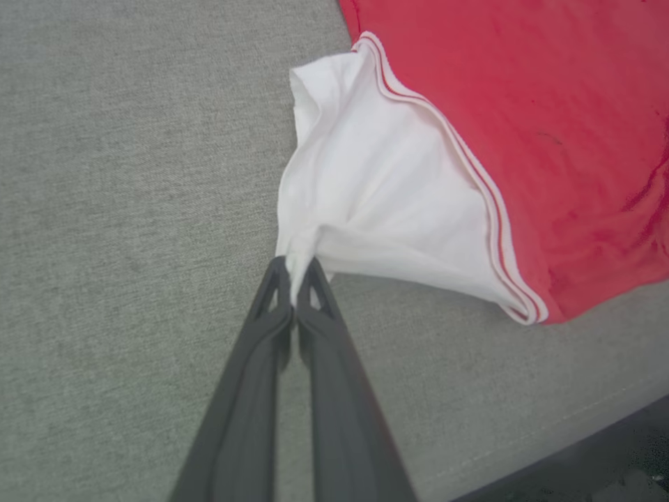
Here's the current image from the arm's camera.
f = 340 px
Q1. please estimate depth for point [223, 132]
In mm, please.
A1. The depth is 161 mm.

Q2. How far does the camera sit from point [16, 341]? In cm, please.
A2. 12.3 cm.

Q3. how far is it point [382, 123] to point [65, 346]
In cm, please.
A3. Approximately 16.9 cm.

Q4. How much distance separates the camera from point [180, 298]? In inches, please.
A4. Around 5.4 in.

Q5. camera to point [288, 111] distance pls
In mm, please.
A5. Approximately 171 mm.

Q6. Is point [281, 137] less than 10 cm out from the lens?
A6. no

